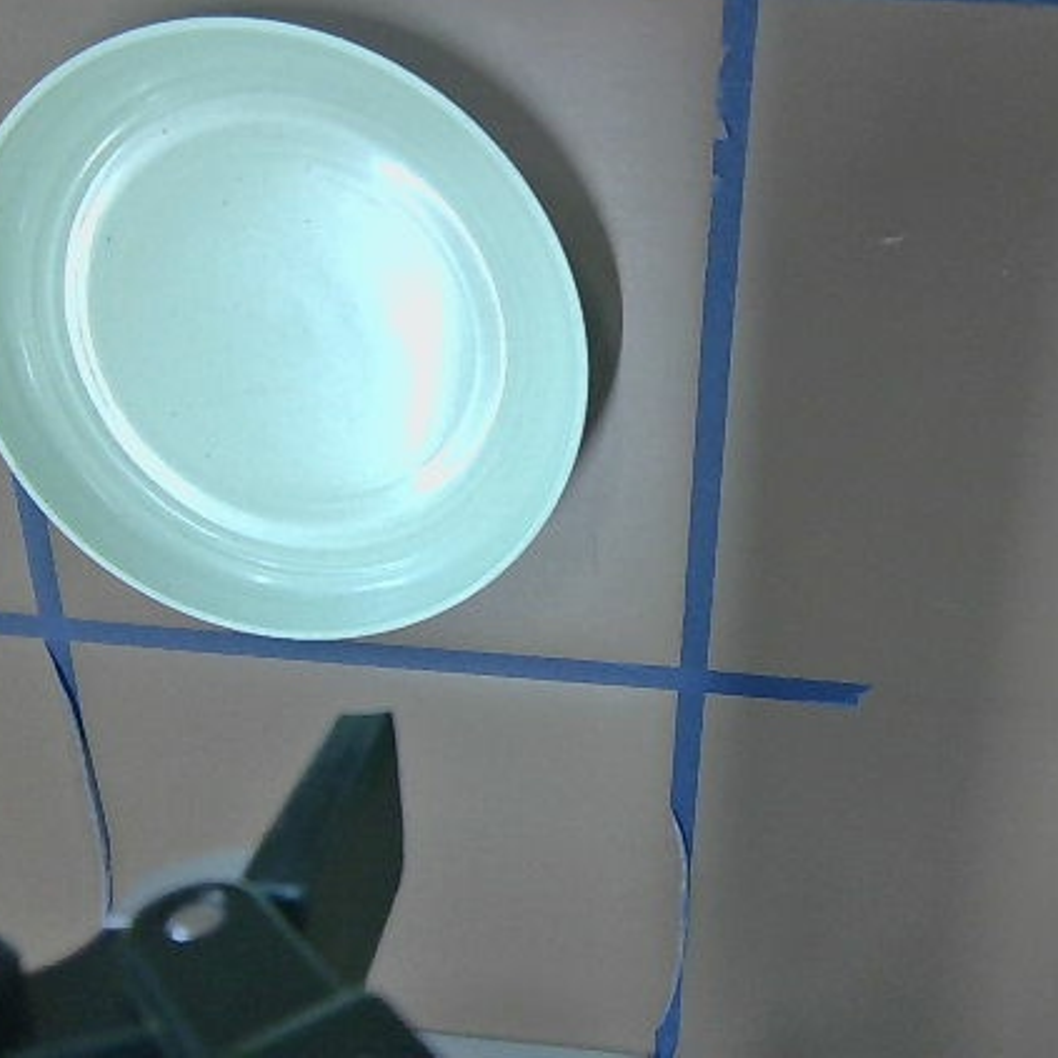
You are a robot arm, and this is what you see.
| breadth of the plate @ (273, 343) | 196 mm |
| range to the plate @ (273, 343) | 378 mm |
